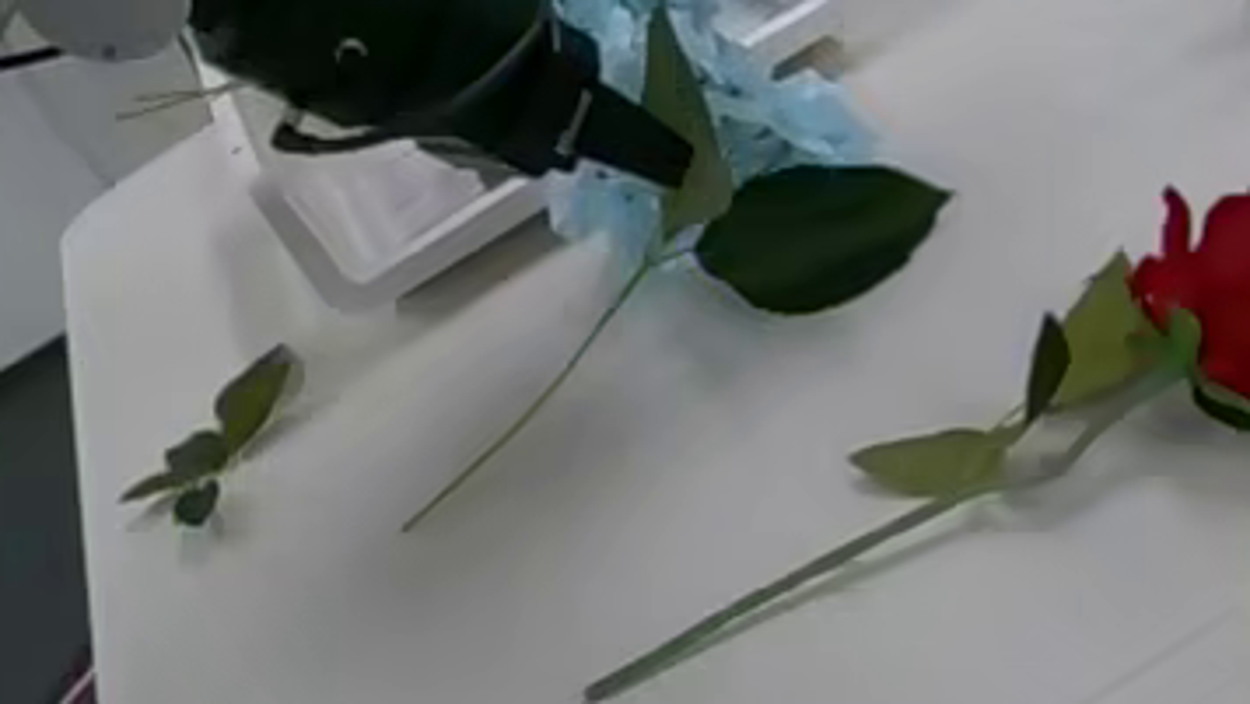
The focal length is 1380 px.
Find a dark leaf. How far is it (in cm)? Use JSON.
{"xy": [789, 243], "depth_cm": 64.1}
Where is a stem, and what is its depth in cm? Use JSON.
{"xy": [639, 274], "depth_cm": 70.7}
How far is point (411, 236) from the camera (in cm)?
84.9
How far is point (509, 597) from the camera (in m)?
0.59
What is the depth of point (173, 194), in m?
1.10
